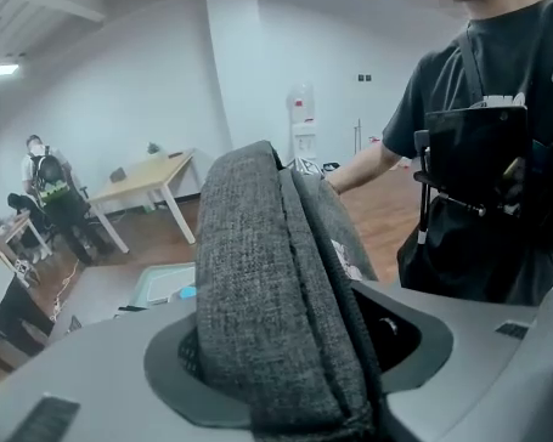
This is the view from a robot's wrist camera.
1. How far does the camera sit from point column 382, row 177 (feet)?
Measured from the camera, point column 382, row 177 is 8.0 feet away.
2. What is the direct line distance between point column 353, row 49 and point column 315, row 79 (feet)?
Taking depth into account, point column 353, row 49 and point column 315, row 79 are 2.3 feet apart.
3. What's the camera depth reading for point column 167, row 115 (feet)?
The camera is separated from point column 167, row 115 by 6.3 feet.
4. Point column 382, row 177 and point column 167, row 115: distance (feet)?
The estimated distance from point column 167, row 115 to point column 382, row 177 is 10.2 feet.
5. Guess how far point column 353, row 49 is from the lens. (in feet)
The depth of point column 353, row 49 is 5.2 feet.
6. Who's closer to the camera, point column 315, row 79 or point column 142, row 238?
Measured from the camera, the closer of point column 315, row 79 and point column 142, row 238 is point column 315, row 79.
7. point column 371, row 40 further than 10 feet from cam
no
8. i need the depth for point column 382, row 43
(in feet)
The estimated depth of point column 382, row 43 from the camera is 5.0 feet.
